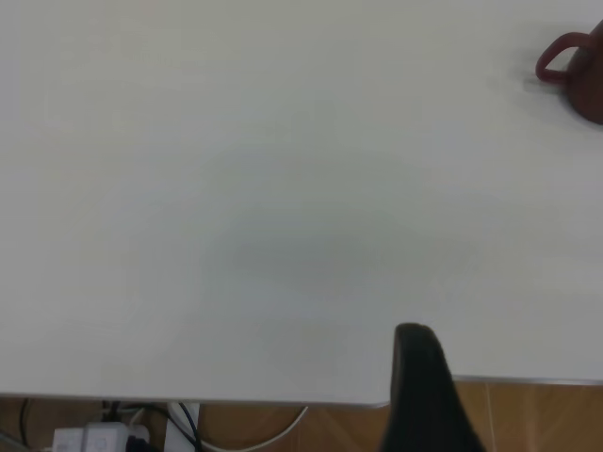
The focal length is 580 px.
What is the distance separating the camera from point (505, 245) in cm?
52.3

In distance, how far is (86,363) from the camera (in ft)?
1.515

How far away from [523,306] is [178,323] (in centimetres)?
29.3

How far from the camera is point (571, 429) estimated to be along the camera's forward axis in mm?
1555

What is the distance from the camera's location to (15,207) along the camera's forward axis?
515mm

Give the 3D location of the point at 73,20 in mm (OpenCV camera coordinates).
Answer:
(-244, -222, 607)

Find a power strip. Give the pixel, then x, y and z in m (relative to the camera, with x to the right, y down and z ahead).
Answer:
(95, 439), at (-0.564, 0.550, 1.549)

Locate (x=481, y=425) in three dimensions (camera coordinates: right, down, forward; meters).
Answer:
(0.463, 0.513, 1.551)

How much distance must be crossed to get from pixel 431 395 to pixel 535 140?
532mm

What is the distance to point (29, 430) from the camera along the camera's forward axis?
65.14 inches

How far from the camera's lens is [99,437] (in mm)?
1552

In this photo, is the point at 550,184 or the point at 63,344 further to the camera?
the point at 550,184

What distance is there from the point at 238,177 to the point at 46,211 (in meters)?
0.171

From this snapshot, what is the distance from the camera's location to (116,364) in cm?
46.3

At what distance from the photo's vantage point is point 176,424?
1593mm

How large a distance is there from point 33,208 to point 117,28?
21.6cm

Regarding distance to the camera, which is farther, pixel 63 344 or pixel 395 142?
pixel 395 142

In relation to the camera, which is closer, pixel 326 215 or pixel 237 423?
pixel 326 215
